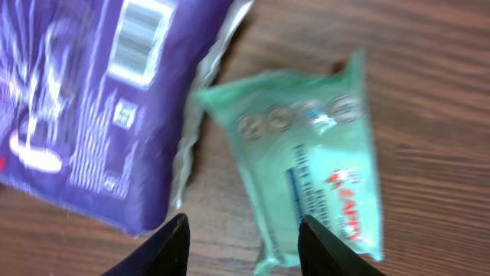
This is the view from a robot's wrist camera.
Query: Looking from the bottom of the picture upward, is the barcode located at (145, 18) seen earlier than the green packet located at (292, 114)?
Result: no
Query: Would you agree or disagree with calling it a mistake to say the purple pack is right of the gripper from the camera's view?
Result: agree
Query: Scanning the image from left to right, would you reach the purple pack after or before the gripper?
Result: before
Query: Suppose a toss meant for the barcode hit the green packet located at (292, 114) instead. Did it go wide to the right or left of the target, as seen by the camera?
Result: right
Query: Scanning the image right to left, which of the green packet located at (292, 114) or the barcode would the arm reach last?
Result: the barcode
